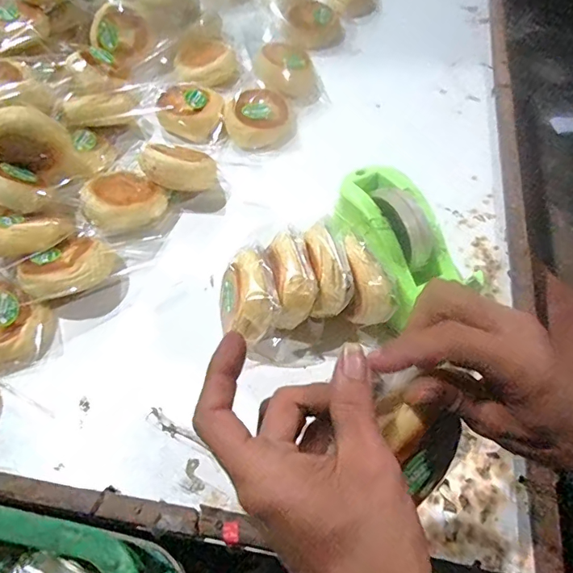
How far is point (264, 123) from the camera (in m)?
0.623
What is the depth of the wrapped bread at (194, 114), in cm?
64.1
